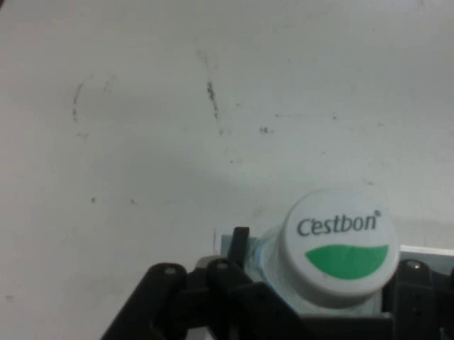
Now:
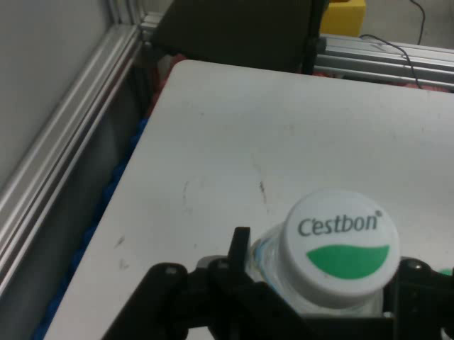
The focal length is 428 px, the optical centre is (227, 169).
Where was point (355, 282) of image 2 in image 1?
moved
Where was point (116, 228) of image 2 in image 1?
out of view
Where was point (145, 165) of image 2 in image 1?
out of view
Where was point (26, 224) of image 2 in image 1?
out of view
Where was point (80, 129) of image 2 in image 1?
out of view
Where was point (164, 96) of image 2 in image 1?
out of view
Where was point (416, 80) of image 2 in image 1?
out of view
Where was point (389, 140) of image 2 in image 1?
[406, 25]
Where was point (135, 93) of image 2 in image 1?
out of view
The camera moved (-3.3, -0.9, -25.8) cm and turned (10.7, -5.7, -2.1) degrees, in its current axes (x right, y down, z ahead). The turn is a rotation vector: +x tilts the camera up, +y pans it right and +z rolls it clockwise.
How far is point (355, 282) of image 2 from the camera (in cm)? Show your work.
Same point in image 1: it moved, so can't triangulate
Depth by eye: about 12.2 cm
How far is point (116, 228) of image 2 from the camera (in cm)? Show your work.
Same point in image 1: out of view, so can't triangulate
Depth by eye: about 60.5 cm
